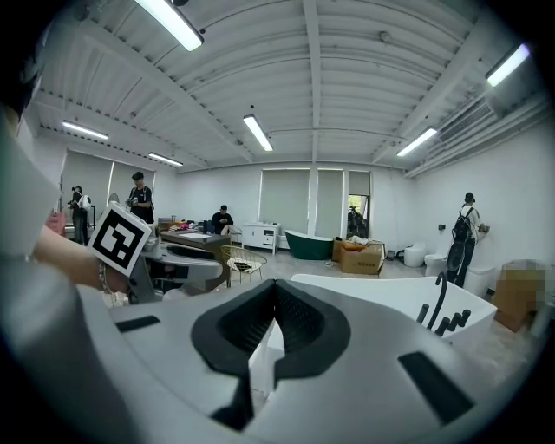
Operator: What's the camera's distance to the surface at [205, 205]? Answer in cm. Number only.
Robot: 450.4
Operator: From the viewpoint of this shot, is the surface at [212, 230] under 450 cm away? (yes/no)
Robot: yes
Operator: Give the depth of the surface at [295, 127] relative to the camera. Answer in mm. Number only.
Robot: 2298
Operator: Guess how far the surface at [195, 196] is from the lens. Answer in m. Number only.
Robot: 4.615
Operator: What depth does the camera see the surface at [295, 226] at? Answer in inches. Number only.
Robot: 151.2
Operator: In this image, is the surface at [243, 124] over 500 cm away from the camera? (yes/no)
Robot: no
